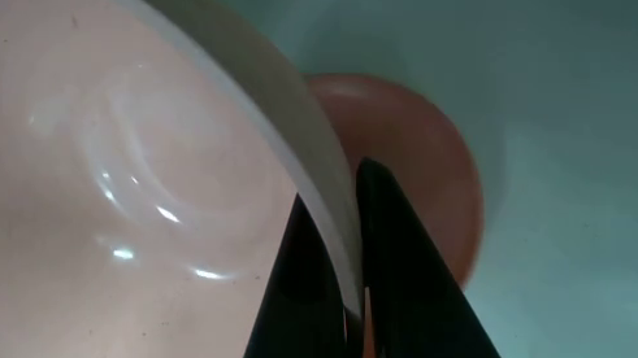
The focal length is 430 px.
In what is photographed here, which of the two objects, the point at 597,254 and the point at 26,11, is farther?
the point at 597,254

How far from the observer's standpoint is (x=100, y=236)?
16.6 cm

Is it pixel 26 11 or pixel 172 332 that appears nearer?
pixel 26 11

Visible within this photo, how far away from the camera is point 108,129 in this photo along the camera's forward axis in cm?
15.2

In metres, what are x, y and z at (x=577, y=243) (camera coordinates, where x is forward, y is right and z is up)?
(0.166, 0.102, -0.025)

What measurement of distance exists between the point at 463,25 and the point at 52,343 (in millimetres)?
236

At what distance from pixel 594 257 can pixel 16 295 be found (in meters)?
0.22

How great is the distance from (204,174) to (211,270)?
4.0 cm

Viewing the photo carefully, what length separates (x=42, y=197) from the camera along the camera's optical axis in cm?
15.7

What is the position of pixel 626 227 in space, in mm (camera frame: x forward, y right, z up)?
(162, 118, -19)

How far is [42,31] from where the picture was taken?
0.13 metres

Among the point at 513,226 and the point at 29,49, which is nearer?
the point at 29,49

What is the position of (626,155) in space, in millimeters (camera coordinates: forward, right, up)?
(172, 125, 10)

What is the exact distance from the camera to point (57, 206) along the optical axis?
15.9 cm

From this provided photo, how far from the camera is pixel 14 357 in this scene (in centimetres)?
14.6

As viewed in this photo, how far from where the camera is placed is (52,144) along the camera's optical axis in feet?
0.50

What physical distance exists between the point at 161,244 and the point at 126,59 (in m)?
0.07

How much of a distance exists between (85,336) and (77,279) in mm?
22

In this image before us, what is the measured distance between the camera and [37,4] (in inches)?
4.76

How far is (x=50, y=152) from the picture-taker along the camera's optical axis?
153 mm

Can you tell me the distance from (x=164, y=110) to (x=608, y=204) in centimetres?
17.2
